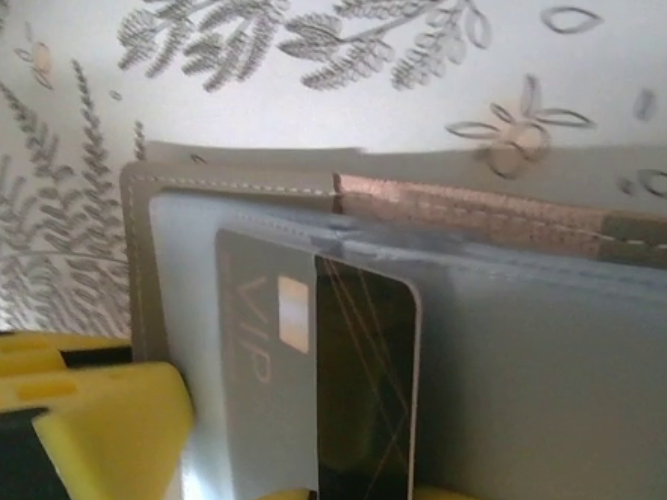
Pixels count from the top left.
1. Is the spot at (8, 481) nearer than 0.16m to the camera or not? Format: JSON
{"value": true}
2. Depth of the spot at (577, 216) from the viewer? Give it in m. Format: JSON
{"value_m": 0.077}
